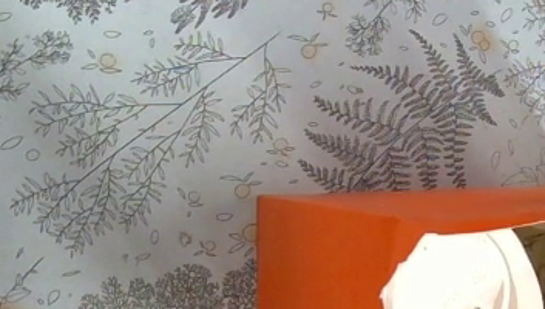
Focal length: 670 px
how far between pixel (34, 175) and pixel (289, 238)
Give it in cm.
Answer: Approx. 15.7 cm.
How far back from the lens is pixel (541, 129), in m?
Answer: Approx. 0.409 m.
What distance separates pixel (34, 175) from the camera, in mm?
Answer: Approx. 374 mm.
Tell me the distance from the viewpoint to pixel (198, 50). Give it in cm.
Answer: Approx. 38.8 cm.
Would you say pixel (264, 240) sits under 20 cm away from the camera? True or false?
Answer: False.
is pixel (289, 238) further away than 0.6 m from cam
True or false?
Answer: False.
